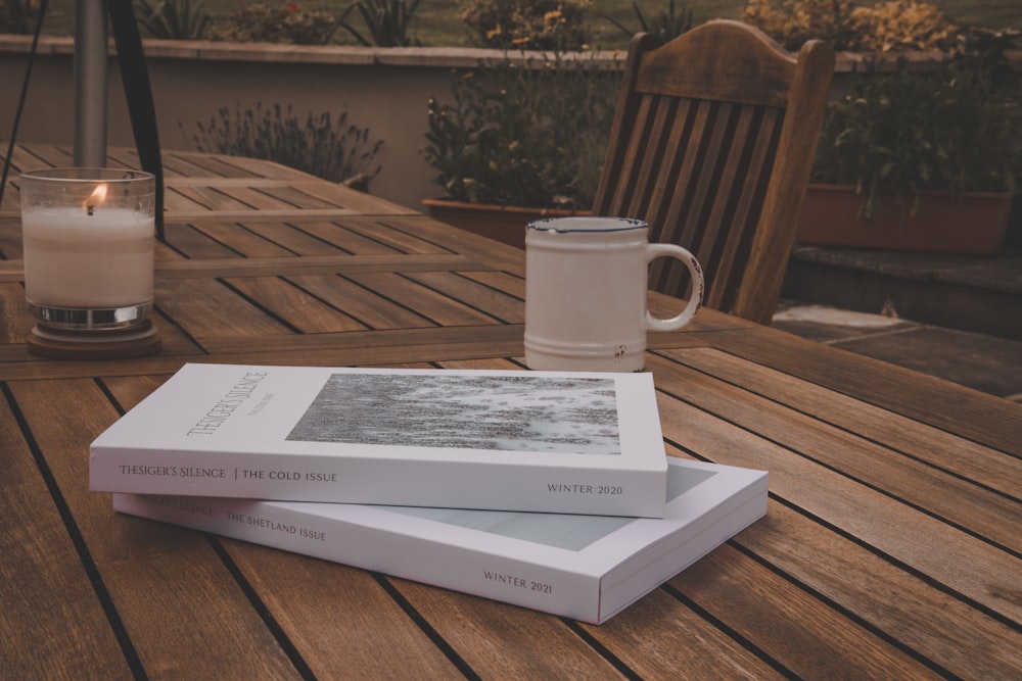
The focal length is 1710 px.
Prompt: width check, the white ceramic mug located at (595, 294) vs 20 centimeters: is it wider
True or false?
Response: false

Prompt: For a two-finger grasp, how wide is the glass candle holder located at (88, 249)? Give it in cm. Number only.
Response: 7.7

Prompt: Judging true size rather than image size, which is larger, the wooden coaster located at (94, 343) or the bottom book located at (497, 539)?
Response: bottom book

Prompt: need distance the bottom book located at (497, 539) to the wooden coaster located at (94, 343)
Give it in cm. Number only.
Response: 40.4

Prompt: Let me know the length of the top book cover located at (392, 437). Give it in cm. Number only.
Response: 26.0

